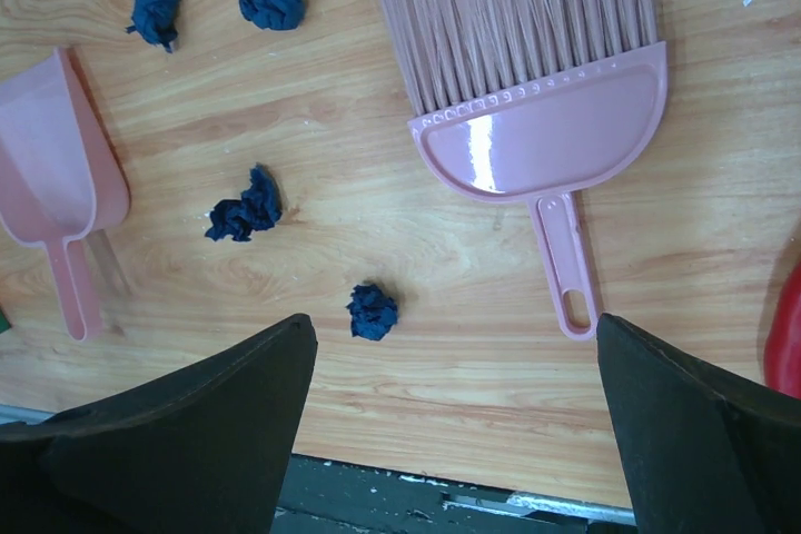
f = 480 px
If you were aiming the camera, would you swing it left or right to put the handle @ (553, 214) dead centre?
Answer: right
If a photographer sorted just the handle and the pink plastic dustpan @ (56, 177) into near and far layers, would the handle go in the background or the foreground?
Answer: the foreground
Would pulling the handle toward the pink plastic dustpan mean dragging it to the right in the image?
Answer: no
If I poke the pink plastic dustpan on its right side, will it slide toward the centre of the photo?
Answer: no
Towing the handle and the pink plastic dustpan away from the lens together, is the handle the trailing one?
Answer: yes
